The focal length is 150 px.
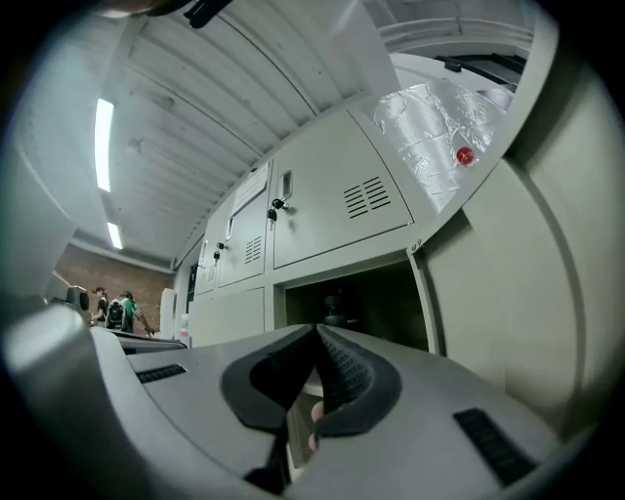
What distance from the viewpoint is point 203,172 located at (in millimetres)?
1529

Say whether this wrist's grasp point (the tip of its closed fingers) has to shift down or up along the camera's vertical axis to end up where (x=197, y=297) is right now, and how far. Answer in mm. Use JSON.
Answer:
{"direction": "down", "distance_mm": 162}

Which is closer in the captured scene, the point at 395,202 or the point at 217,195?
the point at 395,202

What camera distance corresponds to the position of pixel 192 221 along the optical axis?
227.0cm

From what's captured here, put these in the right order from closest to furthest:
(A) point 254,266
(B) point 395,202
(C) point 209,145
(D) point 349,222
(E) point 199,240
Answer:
(B) point 395,202
(D) point 349,222
(A) point 254,266
(C) point 209,145
(E) point 199,240

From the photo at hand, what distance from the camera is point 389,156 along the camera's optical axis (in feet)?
0.729

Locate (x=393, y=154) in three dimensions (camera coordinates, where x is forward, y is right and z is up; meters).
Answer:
(0.218, 0.140, 0.173)

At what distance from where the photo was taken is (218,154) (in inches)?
54.50

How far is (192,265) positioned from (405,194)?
4635mm

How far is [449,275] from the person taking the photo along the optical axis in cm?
11.1

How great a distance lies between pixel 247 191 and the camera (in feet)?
1.727

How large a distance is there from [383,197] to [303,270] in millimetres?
179

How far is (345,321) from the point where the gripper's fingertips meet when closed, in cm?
20.3

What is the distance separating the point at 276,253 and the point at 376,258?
0.204m

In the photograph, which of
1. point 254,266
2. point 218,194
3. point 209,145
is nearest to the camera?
point 254,266

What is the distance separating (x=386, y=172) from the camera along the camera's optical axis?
218 millimetres

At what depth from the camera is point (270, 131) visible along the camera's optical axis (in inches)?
50.52

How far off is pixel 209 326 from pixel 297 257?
1.443 ft

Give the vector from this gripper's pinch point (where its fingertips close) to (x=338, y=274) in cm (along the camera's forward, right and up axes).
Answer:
(12.8, 4.5, 1.5)

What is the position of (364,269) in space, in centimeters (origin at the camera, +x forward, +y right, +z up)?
(21.4, 7.5, -2.6)

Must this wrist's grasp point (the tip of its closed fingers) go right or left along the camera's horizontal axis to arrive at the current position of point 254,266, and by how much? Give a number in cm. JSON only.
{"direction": "left", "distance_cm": 14.3}

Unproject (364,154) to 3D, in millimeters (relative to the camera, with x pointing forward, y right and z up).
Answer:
(254, 99, 192)

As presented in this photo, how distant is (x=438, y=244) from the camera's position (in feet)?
0.403

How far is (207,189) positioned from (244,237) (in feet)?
6.869

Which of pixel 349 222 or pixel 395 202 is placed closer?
pixel 395 202

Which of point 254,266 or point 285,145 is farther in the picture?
point 285,145

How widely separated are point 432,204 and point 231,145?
1963 mm
